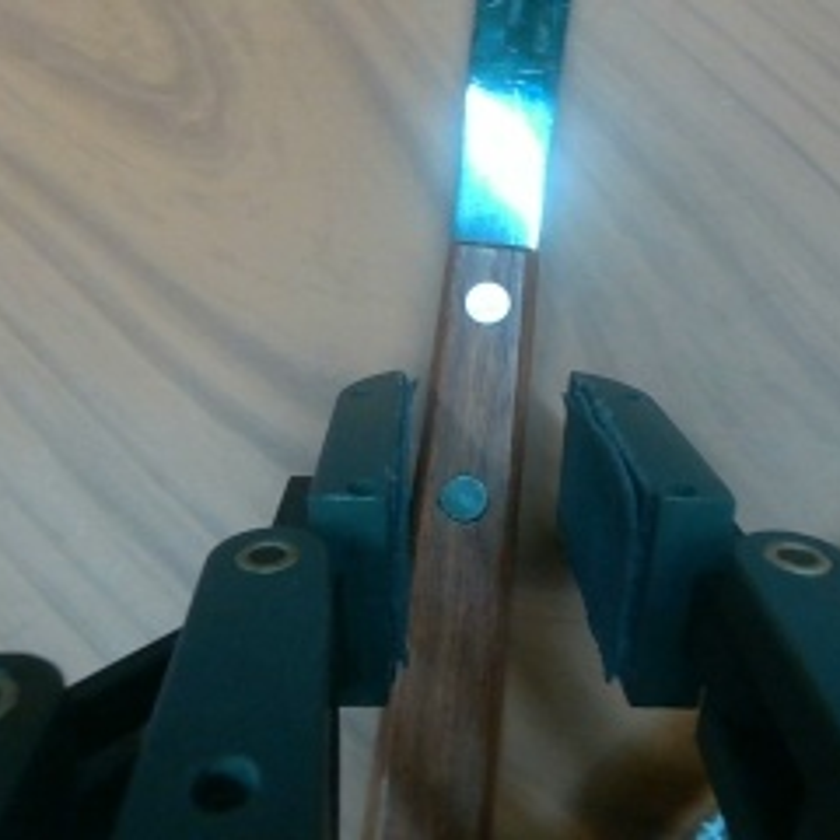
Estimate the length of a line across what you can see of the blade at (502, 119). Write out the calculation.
Actual span ≈ 1.1 cm
Edges: (466, 115), (550, 126)
Span in pixels = √((550 - 466)² + (126 - 115)²) = 85 px
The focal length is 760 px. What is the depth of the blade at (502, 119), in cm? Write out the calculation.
Depth = focal length · actual span / span in pixels = 760 · 1.1 / 85 = 9.8 cm
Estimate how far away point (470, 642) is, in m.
0.085
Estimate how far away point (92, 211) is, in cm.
12.2
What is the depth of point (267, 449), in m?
0.114
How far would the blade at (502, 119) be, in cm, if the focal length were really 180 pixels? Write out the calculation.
Depth = focal length · actual span / span in pixels = 180 · 1.1 / 85 = 2.3 cm
